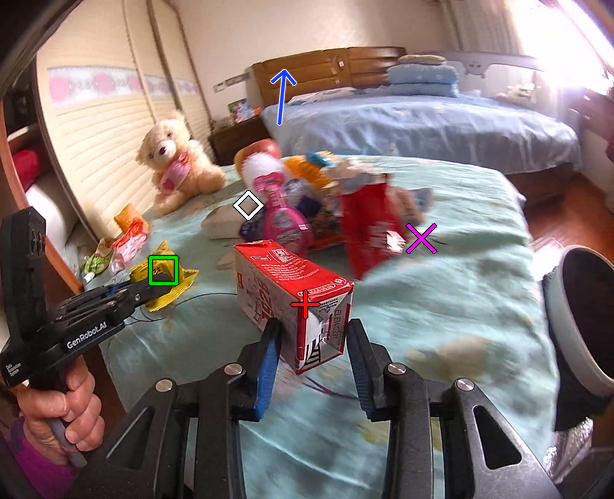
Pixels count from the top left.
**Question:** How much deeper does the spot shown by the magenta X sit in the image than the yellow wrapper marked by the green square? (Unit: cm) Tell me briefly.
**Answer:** Roughly 3.8 cm.

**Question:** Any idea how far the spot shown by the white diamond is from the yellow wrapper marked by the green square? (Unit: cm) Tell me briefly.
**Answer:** Roughly 15.1 cm in a straight line.

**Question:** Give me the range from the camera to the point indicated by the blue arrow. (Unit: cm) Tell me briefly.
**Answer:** Maybe 178.0 cm.

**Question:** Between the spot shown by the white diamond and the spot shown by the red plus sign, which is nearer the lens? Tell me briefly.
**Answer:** the spot shown by the red plus sign

